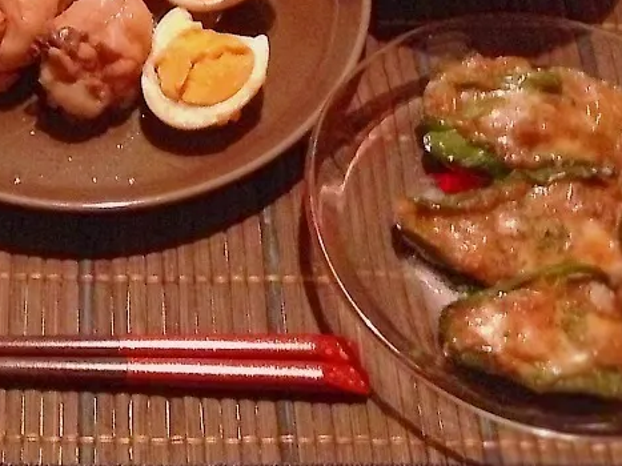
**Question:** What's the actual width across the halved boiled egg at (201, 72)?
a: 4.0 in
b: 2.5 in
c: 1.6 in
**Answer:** c

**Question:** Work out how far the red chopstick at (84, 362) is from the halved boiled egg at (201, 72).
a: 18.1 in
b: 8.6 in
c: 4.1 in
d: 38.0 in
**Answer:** c

